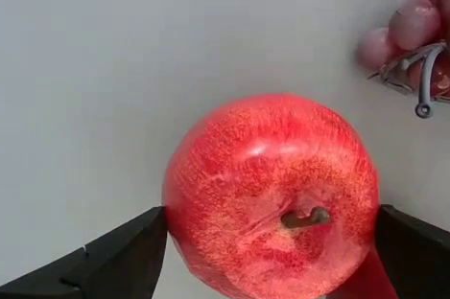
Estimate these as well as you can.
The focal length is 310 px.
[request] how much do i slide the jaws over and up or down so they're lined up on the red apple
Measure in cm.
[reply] left 0 cm and up 2 cm
